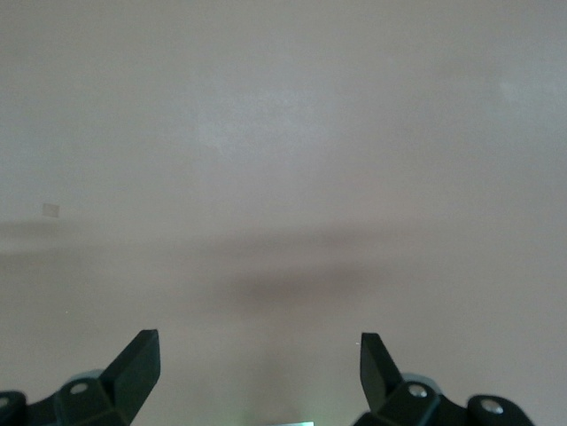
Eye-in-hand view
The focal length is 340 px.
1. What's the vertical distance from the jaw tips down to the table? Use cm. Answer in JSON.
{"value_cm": 46.9}
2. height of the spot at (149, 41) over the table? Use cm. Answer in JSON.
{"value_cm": 0.0}
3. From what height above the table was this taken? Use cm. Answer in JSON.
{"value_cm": 62.3}
